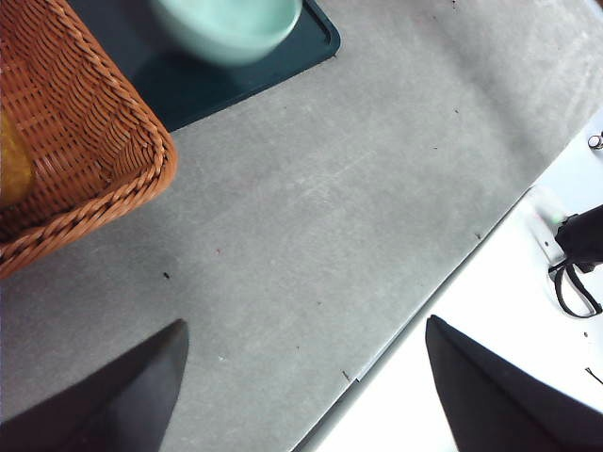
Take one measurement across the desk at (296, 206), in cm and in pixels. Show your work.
Actual span: about 24.9 cm
Endpoints: (214, 115), (403, 327)
Span in the image = sqrt((403 - 214)^2 + (327 - 115)^2) = 284 px
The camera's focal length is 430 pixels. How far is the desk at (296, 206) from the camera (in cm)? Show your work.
Depth = focal length * actual span / span in the image = 430 * 24.9 / 284 = 37.7 cm
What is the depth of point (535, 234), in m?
0.494
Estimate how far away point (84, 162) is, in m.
0.306
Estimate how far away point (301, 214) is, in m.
0.375
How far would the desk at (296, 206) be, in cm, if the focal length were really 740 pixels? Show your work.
Depth = focal length * actual span / span in the image = 740 * 24.9 / 284 = 64.9 cm
